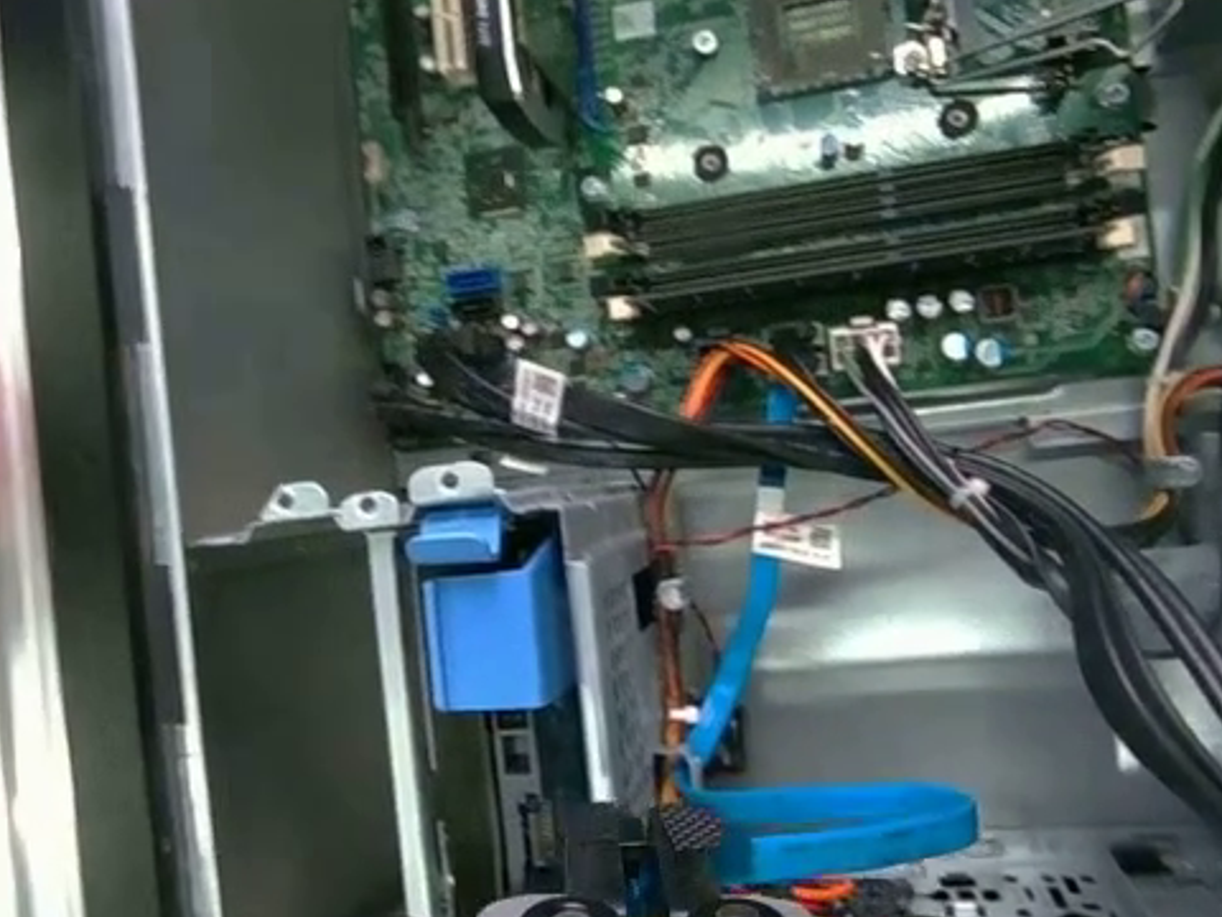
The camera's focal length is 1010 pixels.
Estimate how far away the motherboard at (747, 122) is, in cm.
31.8
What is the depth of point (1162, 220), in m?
0.29
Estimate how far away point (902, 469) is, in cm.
25.6
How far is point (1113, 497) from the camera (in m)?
0.30
